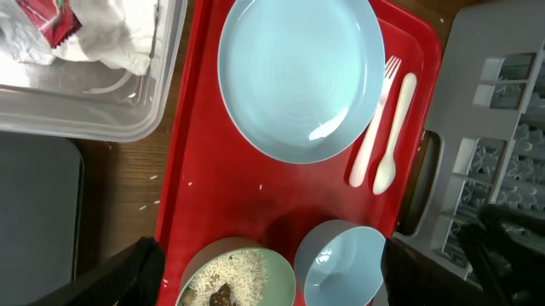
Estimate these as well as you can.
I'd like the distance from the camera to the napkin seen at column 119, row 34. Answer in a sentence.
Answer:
The napkin seen at column 119, row 34 sits about 18.8 cm away.
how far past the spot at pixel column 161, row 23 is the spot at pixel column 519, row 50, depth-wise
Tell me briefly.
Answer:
9.5 cm more distance.
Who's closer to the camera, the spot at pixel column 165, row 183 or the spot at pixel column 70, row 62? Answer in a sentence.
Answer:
The spot at pixel column 70, row 62 is in front.
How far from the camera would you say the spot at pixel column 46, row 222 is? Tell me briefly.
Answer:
22.1 cm from the camera.
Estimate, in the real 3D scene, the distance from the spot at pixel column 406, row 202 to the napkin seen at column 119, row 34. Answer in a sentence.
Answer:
That's roughly 38.7 cm.
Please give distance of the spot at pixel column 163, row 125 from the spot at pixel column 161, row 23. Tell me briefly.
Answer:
~8.4 cm
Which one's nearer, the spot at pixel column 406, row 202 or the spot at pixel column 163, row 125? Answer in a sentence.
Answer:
The spot at pixel column 163, row 125 is closest.
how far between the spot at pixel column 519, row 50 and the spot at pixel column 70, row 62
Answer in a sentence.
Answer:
It's about 43.0 cm.
